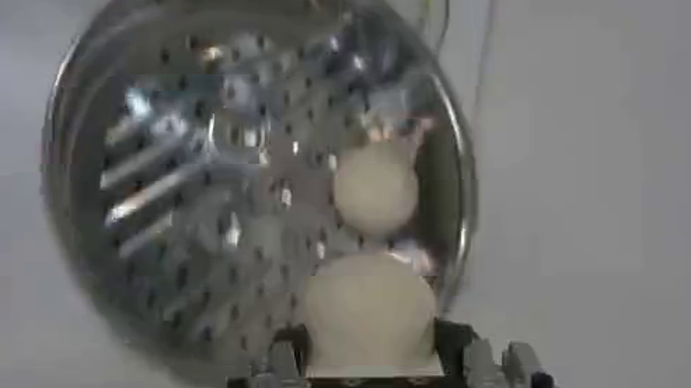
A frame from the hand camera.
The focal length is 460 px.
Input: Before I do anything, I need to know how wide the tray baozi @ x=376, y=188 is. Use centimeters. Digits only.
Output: 6.8
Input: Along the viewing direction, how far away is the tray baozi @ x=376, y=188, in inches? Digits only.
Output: 14.3
